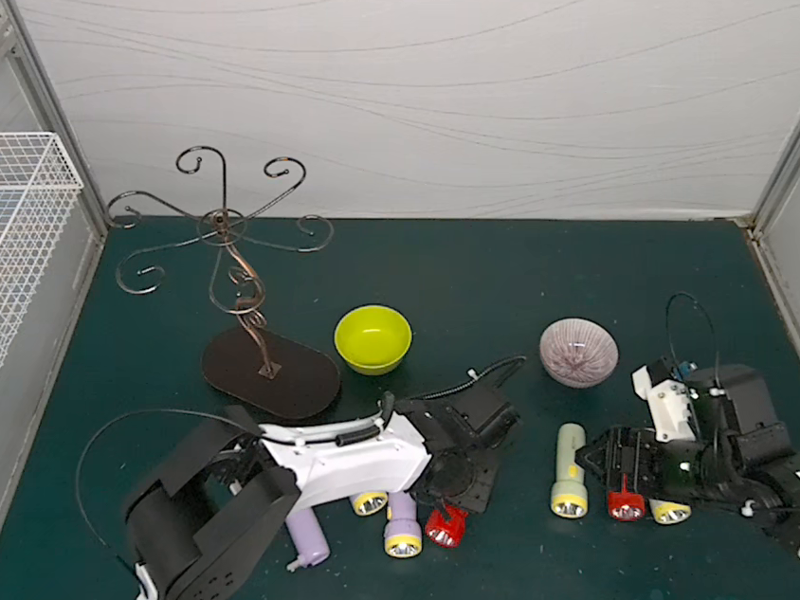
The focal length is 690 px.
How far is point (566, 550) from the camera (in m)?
0.87
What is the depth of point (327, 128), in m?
1.12
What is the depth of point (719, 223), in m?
1.27
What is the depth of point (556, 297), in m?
1.14
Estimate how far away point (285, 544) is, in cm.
86.7
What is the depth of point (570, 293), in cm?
114.3
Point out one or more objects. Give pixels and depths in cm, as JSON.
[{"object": "lime green bowl", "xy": [373, 339], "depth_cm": 105.2}, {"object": "pink striped bowl", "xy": [579, 354], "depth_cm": 104.6}, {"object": "copper wire jewelry stand", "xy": [236, 363], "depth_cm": 101.9}]
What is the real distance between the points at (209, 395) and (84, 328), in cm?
25.6
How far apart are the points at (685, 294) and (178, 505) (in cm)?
90.6
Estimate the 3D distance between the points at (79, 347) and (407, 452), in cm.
68.4
